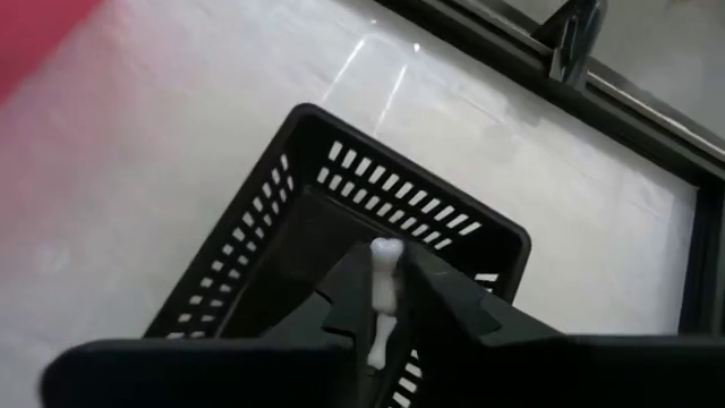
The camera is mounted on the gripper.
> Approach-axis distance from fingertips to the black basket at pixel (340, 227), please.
around 76 millimetres
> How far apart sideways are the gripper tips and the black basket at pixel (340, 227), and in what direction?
21 millimetres left
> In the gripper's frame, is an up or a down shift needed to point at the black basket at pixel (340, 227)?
down
